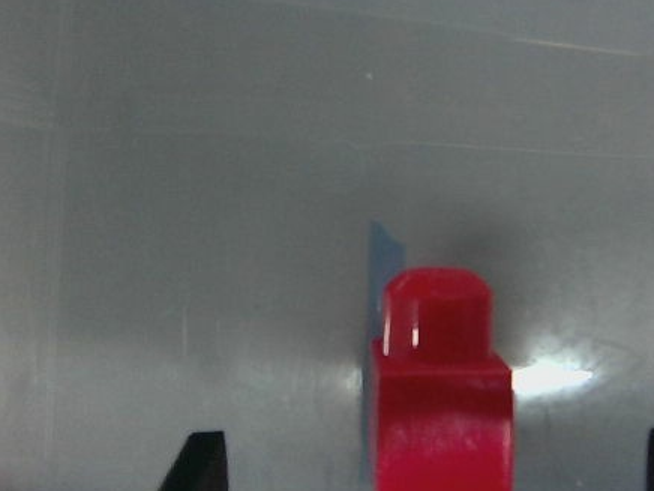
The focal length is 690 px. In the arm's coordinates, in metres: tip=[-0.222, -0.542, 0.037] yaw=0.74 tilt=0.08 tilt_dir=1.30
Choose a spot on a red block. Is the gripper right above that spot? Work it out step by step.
Red block: at (443, 436)
Going straight down, the gripper lands at: (440, 440)
Offset right in the image ≈ 0.000 m
Offset up in the image ≈ 0.003 m
Image right, in the arm's axes = (cos(yaw), sin(yaw)) = (cos(0.74), sin(0.74)) = (0.738, 0.674)
Image up, in the arm's axes = (-sin(yaw), cos(yaw)) = (-0.674, 0.738)
Move = offset right × image right + offset up × image up = 0.000 × (0.738, 0.674) + 0.003 × (-0.674, 0.738) = (-0.002, 0.002) m
Goal = tip + move = (-0.222, -0.542) + (-0.002, 0.002) = (-0.224, -0.540) m
Length of the move = √((-0.002)² + 0.002²) = 0.003 m
Lined up (within 0.02 m)? 0.003 < 0.02, so yes
